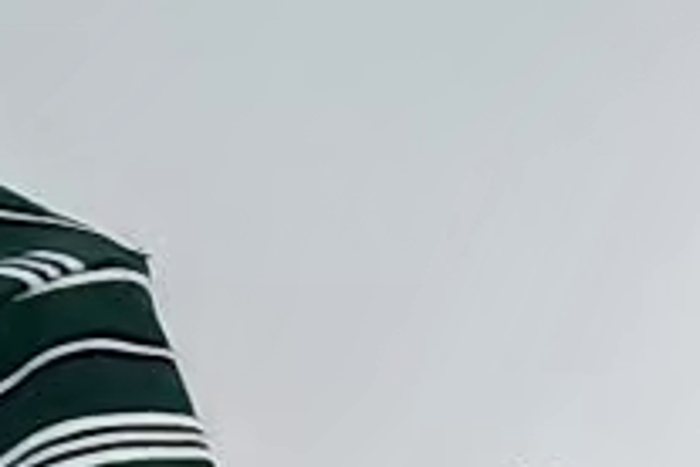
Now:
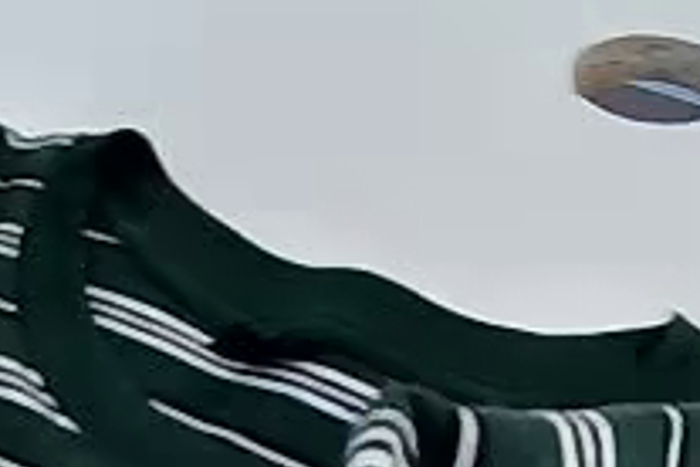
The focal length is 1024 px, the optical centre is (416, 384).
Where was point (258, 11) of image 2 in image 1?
out of view
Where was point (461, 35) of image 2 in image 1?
out of view
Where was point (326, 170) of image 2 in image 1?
out of view
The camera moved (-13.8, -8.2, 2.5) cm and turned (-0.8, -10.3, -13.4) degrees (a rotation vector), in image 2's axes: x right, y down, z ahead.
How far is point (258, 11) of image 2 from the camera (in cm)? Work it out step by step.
Match in image 1: out of view, so can't triangulate
Depth: about 34.2 cm
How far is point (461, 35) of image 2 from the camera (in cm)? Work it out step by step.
Match in image 1: out of view, so can't triangulate
Depth: about 33.3 cm
